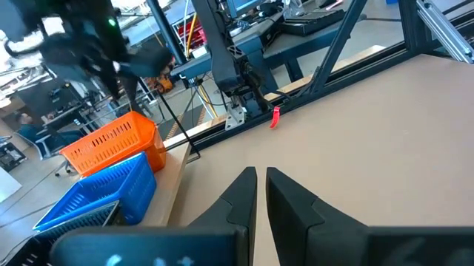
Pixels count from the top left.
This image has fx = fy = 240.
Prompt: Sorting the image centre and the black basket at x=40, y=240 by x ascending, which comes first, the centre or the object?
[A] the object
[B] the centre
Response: A

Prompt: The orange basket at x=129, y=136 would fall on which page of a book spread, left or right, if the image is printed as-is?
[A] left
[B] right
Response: A

